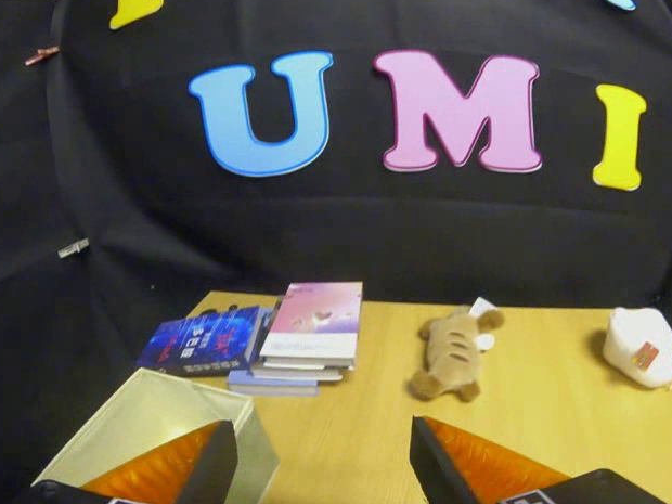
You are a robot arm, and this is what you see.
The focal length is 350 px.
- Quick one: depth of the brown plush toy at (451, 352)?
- about 548 millimetres
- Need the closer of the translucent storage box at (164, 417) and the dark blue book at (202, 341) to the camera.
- the translucent storage box
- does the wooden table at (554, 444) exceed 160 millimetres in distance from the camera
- yes
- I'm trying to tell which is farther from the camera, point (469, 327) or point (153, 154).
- point (153, 154)
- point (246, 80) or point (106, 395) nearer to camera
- point (246, 80)
